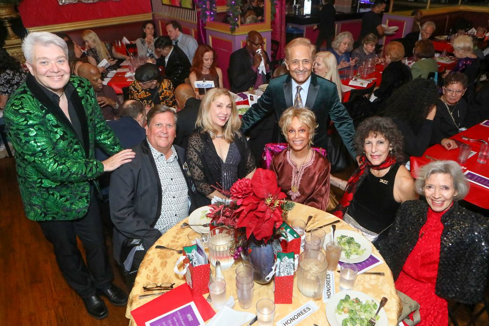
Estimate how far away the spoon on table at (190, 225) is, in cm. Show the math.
Endpoints: (180, 225), (209, 224)
True size ≈ 17.6 cm
Size in pixels = √((209 - 180)² + (225 - 224)²) = 29 px
Focal length ≈ 340 px
Depth = focal length × true size / size in pixels = 340 × 17.6 / 29 = 206.3 cm
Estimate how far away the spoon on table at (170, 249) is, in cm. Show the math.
Endpoints: (155, 246), (182, 252)
True size ≈ 16.1 cm
Size in pixels = √((182 - 155)² + (252 - 246)²) = 28 px
Depth = focal length × true size / size in pixels = 340 × 16.1 / 28 = 195.5 cm
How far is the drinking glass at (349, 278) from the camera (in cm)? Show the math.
Endpoints: (349, 263), (347, 290)
True size ≈ 12.6 cm
Size in pixels = √((349 - 347)² + (290 - 263)²) = 27 px
Depth = focal length × true size / size in pixels = 340 × 12.6 / 27 = 158.7 cm
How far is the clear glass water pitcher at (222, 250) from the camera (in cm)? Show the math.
Endpoints: (222, 226), (222, 269)
True size ≈ 22.1 cm
Size in pixels = 269 - 226 = 43 px
Depth = focal length × true size / size in pixels = 340 × 22.1 / 43 = 174.7 cm
